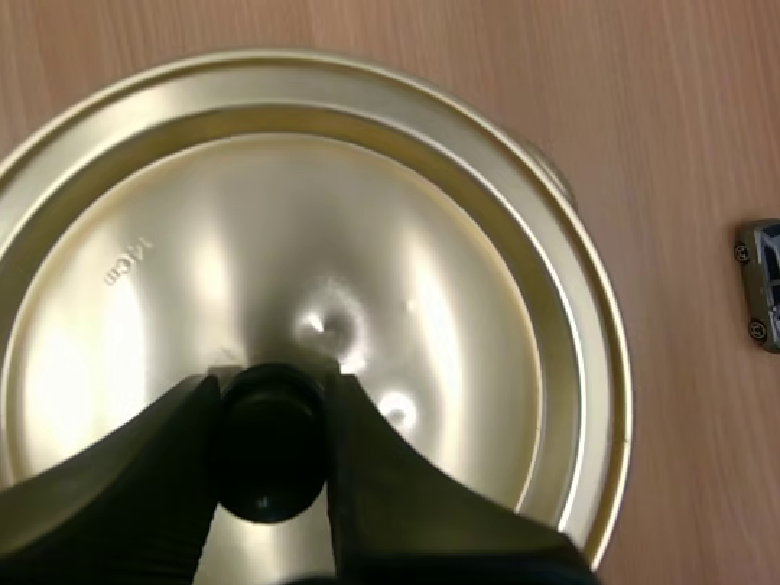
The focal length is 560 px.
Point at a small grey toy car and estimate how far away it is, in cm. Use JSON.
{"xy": [761, 239], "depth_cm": 27.6}
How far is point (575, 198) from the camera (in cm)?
27.6
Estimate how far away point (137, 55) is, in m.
0.243
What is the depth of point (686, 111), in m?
0.293
